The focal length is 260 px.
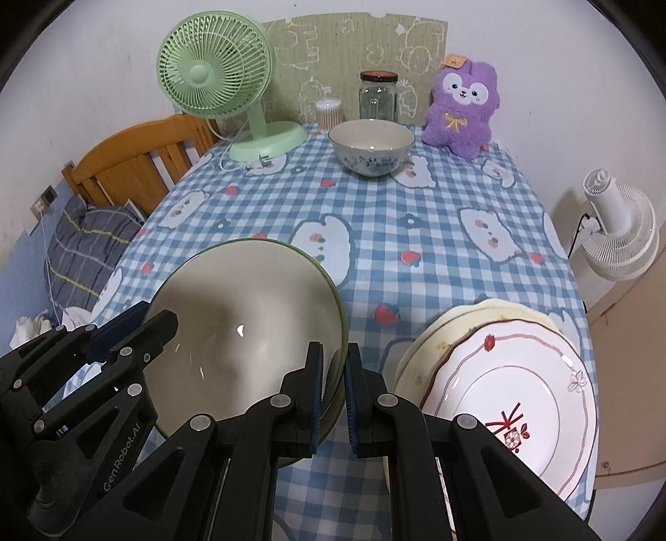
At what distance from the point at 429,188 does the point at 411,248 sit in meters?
0.133

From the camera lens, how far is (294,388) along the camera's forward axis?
3.39 inches

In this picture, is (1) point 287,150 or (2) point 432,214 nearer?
(2) point 432,214

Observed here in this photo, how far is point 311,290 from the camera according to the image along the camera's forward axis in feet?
0.465

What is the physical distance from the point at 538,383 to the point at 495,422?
0.055 metres

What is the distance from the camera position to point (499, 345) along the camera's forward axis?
0.168 metres

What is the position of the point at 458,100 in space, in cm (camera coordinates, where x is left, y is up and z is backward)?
(-23.2, 33.7, -33.2)

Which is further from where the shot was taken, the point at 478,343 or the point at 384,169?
the point at 384,169

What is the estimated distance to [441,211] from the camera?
0.319 meters

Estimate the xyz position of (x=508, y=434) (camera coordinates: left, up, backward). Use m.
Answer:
(-0.147, -0.123, -0.148)

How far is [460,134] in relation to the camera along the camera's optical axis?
1.205 feet

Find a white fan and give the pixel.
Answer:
(615, 232)

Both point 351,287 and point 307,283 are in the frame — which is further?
point 351,287

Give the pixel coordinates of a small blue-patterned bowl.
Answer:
(371,148)

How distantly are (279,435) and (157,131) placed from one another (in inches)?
32.51

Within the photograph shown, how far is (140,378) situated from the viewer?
8.8cm

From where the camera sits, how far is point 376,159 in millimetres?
305

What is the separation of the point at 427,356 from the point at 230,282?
0.147 m

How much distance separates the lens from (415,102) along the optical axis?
43.3cm
